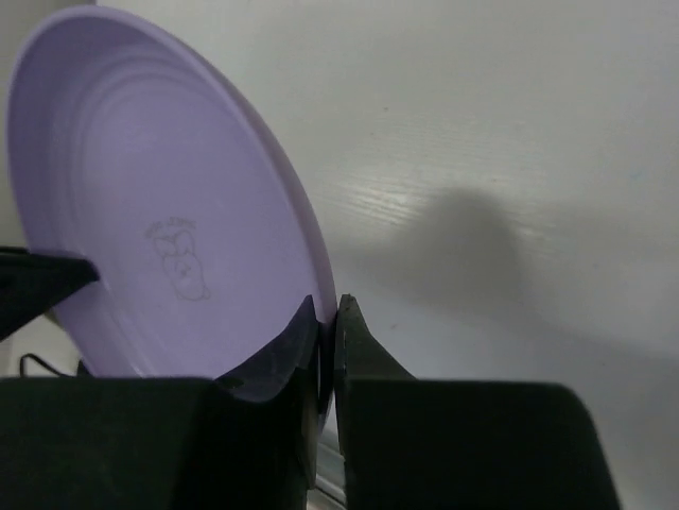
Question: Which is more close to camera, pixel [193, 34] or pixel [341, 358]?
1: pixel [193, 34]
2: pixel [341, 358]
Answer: 2: pixel [341, 358]

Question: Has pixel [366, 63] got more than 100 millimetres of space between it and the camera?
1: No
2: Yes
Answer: 2: Yes

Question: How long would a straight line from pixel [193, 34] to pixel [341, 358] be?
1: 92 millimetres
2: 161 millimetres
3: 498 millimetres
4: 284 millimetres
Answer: 3: 498 millimetres

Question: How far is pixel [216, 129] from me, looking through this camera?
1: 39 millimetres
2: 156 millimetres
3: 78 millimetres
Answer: 2: 156 millimetres

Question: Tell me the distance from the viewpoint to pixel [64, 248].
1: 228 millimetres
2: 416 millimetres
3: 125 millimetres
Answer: 1: 228 millimetres

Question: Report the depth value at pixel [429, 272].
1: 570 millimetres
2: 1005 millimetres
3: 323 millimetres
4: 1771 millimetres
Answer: 3: 323 millimetres

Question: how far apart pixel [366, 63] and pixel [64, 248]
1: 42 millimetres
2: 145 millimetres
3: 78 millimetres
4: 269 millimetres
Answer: 4: 269 millimetres

